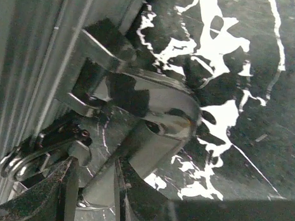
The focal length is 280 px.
**Question:** Test item: indicate whether the chrome latch near (153, 111) is located left or right of the gripper. Answer in a sentence.
**Answer:** To reach the chrome latch near (153, 111), the hand has to go right.

